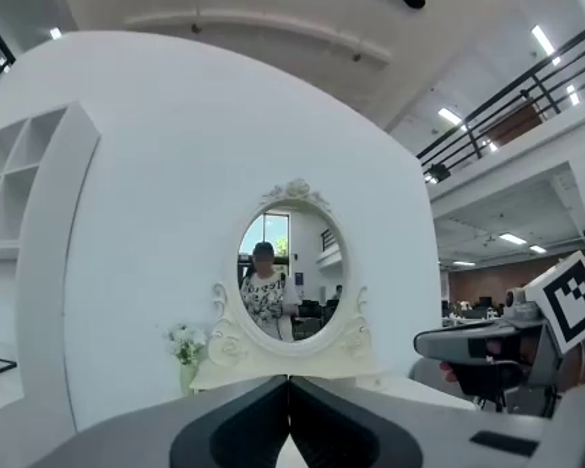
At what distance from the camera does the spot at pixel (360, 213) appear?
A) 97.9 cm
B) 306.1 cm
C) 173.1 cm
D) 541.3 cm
A
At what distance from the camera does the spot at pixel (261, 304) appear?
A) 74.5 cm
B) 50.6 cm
A
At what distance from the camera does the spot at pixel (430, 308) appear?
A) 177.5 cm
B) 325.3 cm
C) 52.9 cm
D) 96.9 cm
D
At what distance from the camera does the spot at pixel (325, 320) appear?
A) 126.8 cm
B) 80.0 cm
B
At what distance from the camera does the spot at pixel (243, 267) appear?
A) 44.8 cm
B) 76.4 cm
B
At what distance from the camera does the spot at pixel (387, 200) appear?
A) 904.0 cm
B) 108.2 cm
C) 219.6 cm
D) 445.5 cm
B
